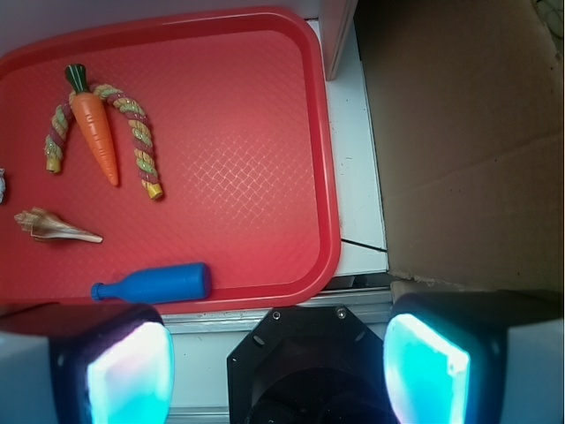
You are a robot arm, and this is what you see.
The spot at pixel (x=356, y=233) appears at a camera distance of 11.2 inches.
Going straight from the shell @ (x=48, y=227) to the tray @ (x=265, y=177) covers 8.6 inches.
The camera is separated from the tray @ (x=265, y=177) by 11.4 inches.
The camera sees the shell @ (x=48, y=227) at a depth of 10.7 inches.
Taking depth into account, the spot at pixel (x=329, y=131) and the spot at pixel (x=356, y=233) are 4.1 inches apart.
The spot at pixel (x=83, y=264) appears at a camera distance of 11.4 inches.
